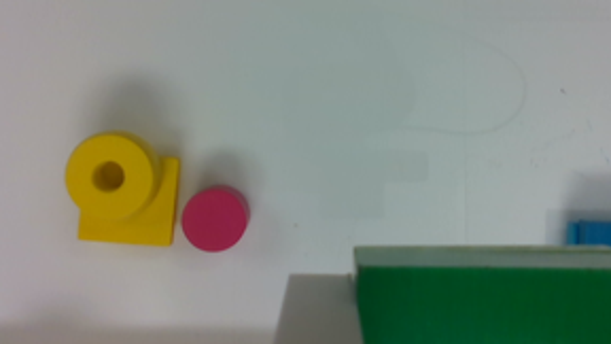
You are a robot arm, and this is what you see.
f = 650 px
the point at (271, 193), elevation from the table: 0 inches
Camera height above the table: 15 inches
